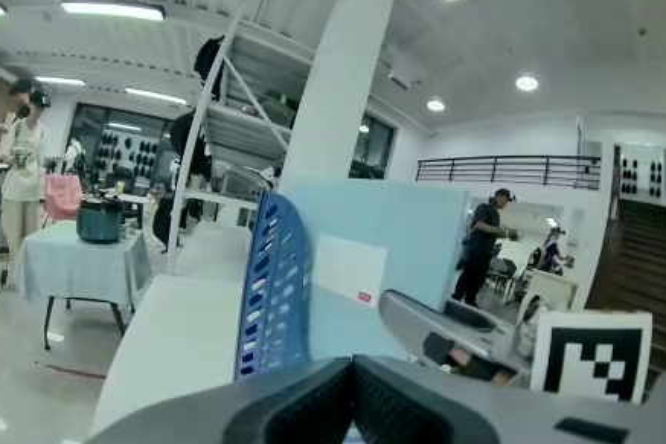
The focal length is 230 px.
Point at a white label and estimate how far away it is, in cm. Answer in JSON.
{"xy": [346, 270], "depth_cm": 22.2}
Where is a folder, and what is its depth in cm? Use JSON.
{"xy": [273, 289], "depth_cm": 27.1}
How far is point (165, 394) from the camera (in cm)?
26.1
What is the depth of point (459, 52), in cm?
419.3
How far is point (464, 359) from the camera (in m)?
0.132
